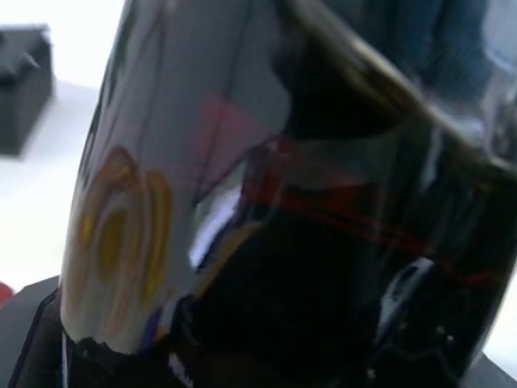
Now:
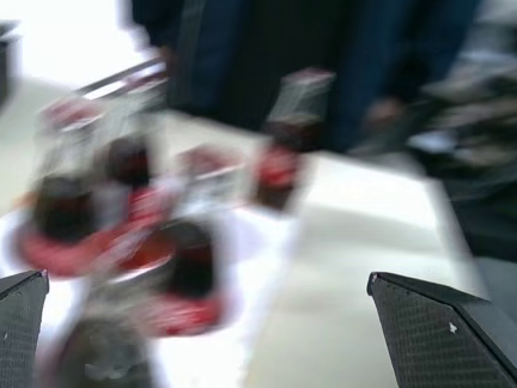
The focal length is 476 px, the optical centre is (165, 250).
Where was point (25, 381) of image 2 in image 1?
on the gripper
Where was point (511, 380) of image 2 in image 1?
on the gripper
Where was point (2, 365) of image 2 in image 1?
on the gripper
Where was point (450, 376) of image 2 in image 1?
on the gripper
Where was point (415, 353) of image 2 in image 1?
on the gripper
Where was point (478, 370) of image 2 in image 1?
on the gripper
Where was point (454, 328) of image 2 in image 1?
on the gripper
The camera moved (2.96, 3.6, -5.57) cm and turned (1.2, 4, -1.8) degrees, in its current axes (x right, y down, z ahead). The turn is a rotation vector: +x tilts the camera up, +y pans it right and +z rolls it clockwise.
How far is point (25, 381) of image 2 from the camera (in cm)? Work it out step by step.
In image 1: it moves with the camera, so can't triangulate
Estimated depth ~ 8.6 cm
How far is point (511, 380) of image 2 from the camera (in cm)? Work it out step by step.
In image 1: it moves with the camera, so can't triangulate
Estimated depth ~ 6.2 cm
